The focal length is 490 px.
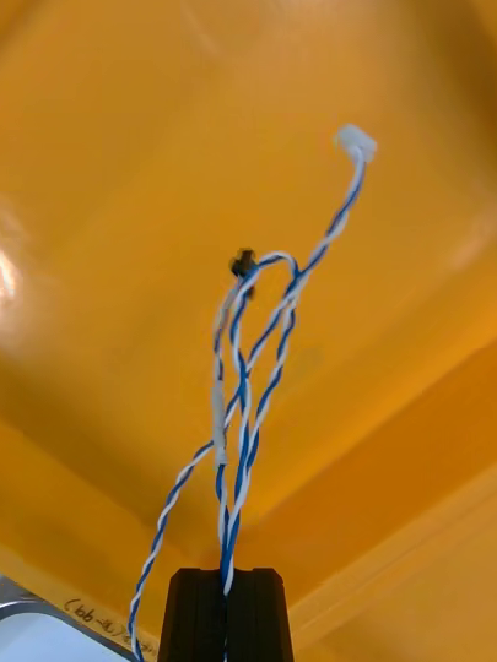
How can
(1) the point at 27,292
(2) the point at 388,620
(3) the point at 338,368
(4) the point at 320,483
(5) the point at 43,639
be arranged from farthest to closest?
(2) the point at 388,620 > (5) the point at 43,639 > (4) the point at 320,483 > (3) the point at 338,368 > (1) the point at 27,292

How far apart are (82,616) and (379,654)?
253 mm

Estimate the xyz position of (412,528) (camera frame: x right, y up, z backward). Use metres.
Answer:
(0.081, -0.098, -0.238)

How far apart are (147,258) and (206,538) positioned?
18.6cm

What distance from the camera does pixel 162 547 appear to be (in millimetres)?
299

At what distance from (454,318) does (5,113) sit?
0.245 metres

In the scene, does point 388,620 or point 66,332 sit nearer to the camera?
point 66,332

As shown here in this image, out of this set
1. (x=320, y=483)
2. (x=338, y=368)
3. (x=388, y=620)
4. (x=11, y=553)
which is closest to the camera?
(x=11, y=553)

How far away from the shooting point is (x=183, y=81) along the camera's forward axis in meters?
0.214

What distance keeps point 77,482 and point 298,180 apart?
207 mm

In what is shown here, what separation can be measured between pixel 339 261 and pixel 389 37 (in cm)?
10.1

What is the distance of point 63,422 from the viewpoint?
26.6 cm

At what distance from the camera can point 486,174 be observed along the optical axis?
246mm

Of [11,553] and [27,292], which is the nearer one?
[11,553]

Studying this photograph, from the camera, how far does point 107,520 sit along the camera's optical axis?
0.275m

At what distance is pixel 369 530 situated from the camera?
0.251 m

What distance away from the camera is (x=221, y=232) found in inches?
9.41

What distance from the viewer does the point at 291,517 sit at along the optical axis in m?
0.293

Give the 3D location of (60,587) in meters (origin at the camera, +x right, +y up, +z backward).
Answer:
(-0.090, -0.123, -0.223)

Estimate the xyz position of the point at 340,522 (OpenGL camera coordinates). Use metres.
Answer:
(0.051, -0.107, -0.267)

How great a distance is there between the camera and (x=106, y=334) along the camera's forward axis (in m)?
0.250

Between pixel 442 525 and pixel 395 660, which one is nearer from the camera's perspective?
pixel 442 525

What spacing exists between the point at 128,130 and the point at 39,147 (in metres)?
0.040
